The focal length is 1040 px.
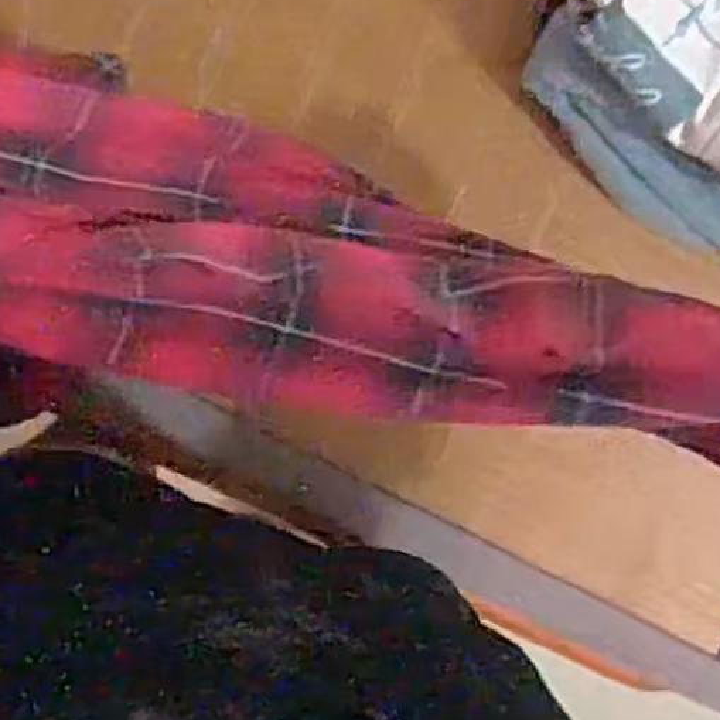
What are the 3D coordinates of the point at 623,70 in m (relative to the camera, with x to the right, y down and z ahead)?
(0.152, -0.167, 0.615)

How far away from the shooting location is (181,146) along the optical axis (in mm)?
461

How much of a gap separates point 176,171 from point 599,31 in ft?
0.93

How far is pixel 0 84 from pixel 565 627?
1.930ft

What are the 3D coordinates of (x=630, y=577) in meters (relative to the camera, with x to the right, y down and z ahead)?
(0.208, 0.168, 0.789)

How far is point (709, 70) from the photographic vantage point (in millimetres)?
625

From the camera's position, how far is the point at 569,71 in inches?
27.49

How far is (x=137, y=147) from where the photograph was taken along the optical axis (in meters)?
0.45

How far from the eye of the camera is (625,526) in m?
0.79

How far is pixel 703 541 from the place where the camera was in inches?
29.95

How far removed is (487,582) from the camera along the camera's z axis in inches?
32.50

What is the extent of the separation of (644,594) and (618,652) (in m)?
0.05

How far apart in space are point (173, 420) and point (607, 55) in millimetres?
349

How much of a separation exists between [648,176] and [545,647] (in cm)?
36.5

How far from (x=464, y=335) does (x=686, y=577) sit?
0.41 m

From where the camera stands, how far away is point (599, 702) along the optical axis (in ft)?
2.60

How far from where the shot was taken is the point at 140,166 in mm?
448

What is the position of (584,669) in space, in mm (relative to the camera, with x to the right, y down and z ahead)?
(176, 242, 794)
